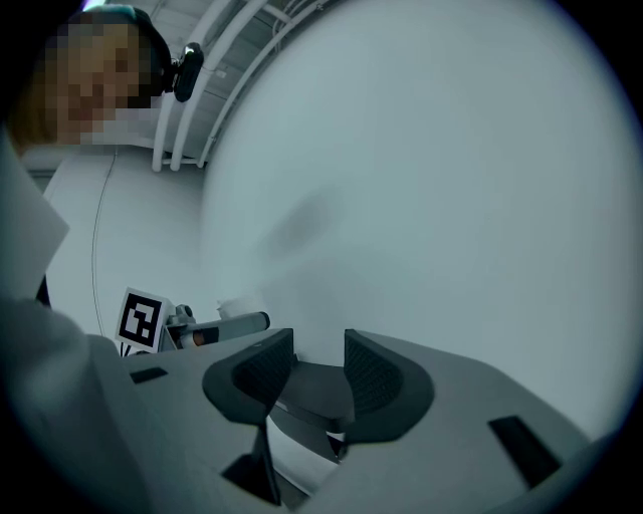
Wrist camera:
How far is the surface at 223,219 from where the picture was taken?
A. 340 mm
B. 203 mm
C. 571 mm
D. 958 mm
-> C
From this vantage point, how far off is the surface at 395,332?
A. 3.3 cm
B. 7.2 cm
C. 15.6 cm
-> C
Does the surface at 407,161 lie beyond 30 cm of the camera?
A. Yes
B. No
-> B
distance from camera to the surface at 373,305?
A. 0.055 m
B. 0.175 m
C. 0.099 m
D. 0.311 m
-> B
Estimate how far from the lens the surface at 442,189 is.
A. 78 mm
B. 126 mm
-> B
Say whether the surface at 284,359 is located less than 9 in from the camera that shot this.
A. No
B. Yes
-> B
